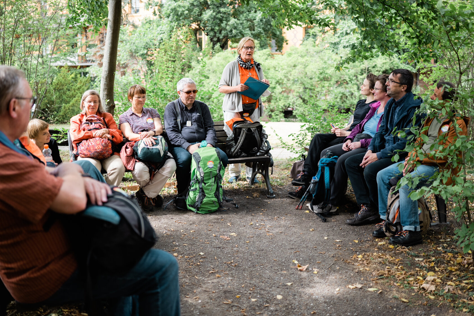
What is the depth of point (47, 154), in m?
4.617
